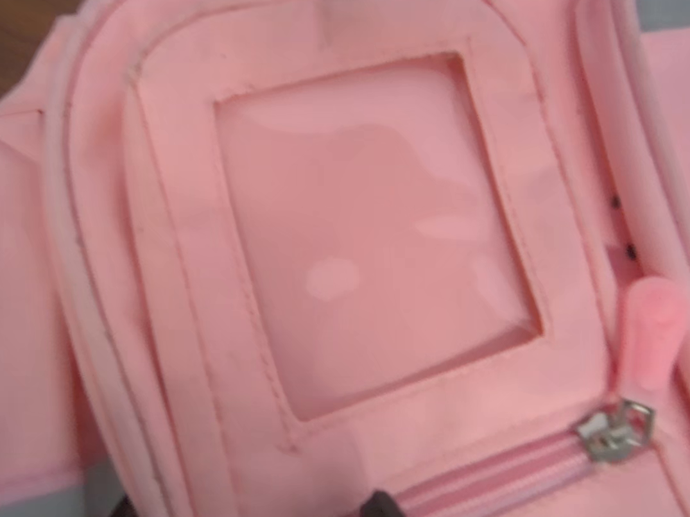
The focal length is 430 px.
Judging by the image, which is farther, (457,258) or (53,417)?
(457,258)

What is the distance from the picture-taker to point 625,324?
132 millimetres

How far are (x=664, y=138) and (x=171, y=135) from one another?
0.417ft

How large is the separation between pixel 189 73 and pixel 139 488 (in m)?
0.09

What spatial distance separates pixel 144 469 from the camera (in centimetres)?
8.8

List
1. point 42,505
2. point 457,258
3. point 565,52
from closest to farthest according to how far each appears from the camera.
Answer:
point 42,505
point 457,258
point 565,52

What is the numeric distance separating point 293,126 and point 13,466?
100 mm

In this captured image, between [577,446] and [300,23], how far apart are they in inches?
4.80

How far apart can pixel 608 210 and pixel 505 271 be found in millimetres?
37

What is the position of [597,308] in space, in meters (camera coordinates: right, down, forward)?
(0.063, 0.012, 0.132)

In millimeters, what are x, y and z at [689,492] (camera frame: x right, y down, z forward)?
(86, 56, 138)

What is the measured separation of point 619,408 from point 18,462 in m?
0.15

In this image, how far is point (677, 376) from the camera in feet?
0.46

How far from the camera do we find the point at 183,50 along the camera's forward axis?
0.306ft

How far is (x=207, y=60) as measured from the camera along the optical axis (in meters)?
0.10

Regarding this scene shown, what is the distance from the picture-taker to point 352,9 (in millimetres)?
111

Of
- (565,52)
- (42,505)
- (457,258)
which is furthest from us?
(565,52)

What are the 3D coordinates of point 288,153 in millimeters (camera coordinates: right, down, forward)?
(-15, -25, 108)

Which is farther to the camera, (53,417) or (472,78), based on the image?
(472,78)

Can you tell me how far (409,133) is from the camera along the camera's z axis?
0.393 ft

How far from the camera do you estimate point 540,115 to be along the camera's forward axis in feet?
0.43

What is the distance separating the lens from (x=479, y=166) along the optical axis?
0.12 m

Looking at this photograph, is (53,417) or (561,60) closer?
(53,417)
